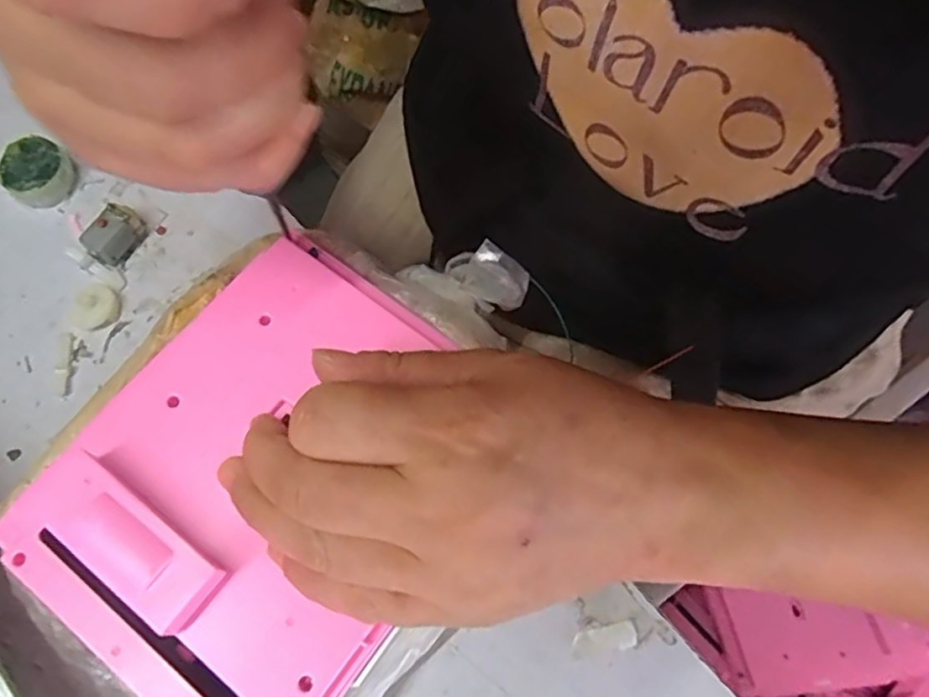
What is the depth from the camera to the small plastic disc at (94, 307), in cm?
30.7
